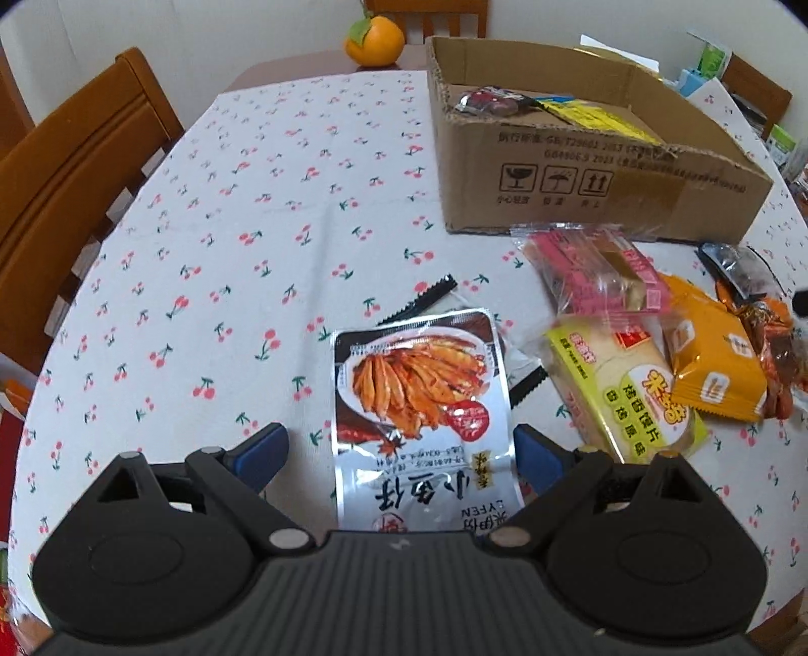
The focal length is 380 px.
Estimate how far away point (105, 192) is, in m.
0.313
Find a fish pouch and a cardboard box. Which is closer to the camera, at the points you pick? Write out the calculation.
Fish pouch: pixel (422, 438), depth ~ 15.4 cm
Cardboard box: pixel (531, 167), depth ~ 17.8 cm
Comparison: 15.4 < 17.8
Closer to the camera: fish pouch
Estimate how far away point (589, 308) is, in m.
0.146
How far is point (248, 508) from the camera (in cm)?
6.7
